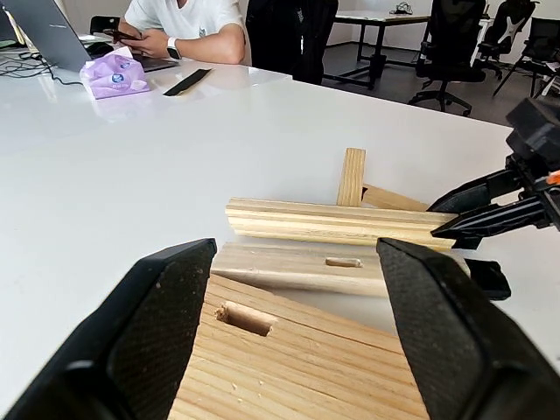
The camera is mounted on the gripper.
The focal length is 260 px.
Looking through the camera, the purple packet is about 565 mm away.
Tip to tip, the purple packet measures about 122 mm.
